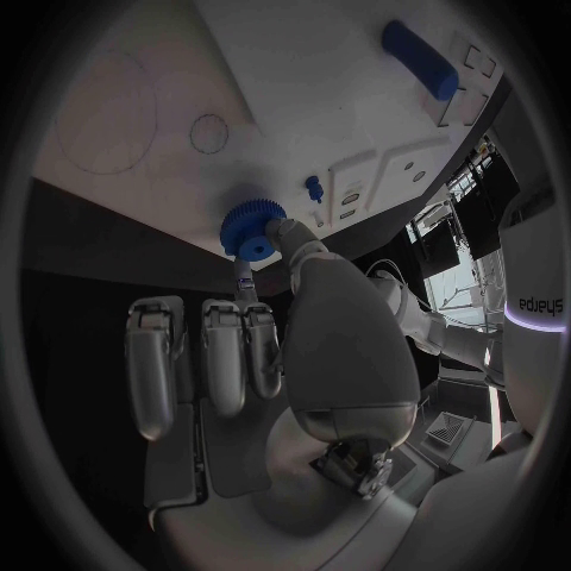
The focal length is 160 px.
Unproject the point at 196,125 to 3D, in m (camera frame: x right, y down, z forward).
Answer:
(-0.047, -0.071, 0.064)

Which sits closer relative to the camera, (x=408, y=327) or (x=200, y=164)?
(x=200, y=164)

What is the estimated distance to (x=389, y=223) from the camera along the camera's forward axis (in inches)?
13.83

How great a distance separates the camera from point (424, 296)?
1.100 meters

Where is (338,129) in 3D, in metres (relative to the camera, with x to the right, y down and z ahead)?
(0.043, -0.093, 0.093)

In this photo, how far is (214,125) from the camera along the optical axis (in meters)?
0.069

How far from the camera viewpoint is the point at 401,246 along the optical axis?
48.70 inches

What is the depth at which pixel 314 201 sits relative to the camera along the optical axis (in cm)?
17.6

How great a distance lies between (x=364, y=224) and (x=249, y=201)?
0.268 meters

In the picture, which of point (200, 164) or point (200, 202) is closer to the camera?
point (200, 164)

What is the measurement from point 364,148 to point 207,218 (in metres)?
0.156

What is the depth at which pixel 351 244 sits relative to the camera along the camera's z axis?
41.2 centimetres

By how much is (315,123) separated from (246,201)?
0.080 meters

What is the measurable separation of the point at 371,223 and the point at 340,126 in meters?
0.268

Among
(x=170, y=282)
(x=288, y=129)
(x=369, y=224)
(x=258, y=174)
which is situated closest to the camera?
(x=288, y=129)

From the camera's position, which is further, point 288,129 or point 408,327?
point 408,327

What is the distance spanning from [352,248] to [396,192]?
26.6 centimetres

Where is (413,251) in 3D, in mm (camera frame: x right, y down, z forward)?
(1232, -245, 1180)

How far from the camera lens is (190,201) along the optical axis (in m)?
0.111

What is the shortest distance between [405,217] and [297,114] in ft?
1.431

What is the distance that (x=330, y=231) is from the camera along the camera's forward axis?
10.85 inches

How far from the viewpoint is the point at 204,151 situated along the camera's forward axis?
3.17 inches

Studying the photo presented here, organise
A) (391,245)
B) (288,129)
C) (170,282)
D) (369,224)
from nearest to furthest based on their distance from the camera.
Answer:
(288,129) → (170,282) → (369,224) → (391,245)
